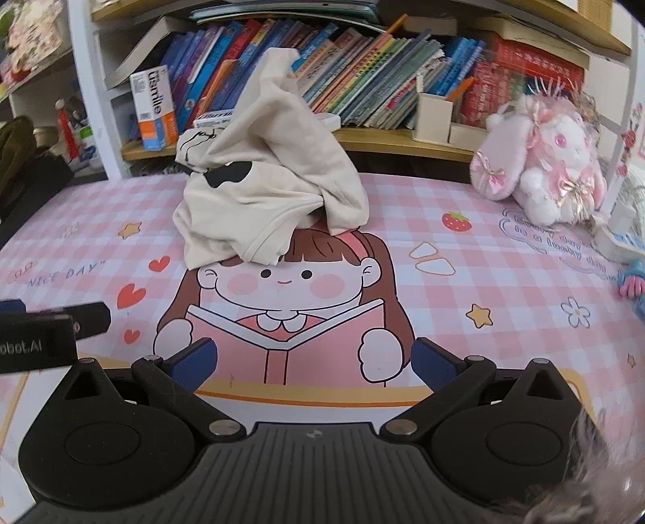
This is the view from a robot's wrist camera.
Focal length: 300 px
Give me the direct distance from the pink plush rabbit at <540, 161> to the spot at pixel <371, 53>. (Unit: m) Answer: About 0.291 metres.
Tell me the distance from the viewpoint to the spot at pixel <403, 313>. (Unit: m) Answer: About 0.230 metres.
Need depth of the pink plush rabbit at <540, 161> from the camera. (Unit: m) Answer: About 0.278 metres.
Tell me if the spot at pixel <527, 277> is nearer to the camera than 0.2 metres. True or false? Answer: False.
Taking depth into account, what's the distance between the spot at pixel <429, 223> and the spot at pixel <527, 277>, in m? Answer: About 0.127 metres.
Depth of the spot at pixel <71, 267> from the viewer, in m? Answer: About 0.287 metres.
